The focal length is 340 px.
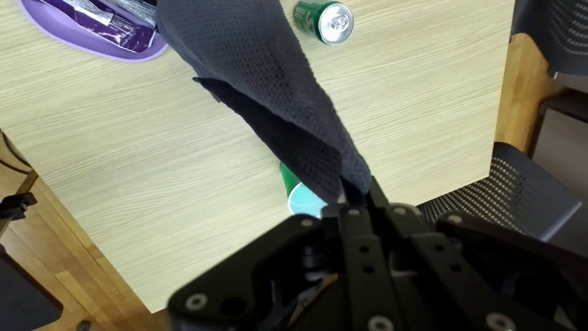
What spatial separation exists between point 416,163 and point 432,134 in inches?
2.99

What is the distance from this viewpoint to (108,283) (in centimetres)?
162.8

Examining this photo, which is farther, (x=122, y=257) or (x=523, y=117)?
(x=523, y=117)

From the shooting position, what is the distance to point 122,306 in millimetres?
1729

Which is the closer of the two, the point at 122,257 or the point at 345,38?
the point at 345,38

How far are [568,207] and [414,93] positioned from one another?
67.9 cm

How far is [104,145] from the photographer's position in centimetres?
54.9

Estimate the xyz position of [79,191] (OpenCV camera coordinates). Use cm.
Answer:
(-37.2, 5.0, 57.5)

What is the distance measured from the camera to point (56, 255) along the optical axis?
1.47 m

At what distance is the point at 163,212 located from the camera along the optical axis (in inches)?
25.48

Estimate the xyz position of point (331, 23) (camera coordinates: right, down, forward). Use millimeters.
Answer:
(47, -189, 458)

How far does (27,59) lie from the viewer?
46.0cm

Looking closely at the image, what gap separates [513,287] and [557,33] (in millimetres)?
960

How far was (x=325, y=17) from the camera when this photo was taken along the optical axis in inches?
17.74

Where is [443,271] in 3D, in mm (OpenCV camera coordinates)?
(38, 28, 86)

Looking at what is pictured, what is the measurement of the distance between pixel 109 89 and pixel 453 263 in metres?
0.55

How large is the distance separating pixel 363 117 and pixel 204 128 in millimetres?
313

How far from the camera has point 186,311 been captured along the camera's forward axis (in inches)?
3.21

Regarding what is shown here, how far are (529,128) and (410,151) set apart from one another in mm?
1731

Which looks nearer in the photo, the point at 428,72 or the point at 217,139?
the point at 217,139

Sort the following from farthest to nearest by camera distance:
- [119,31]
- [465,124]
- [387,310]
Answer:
[465,124]
[119,31]
[387,310]

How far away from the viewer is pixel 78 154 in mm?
545

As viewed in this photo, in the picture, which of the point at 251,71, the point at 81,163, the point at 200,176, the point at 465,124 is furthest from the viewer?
the point at 465,124
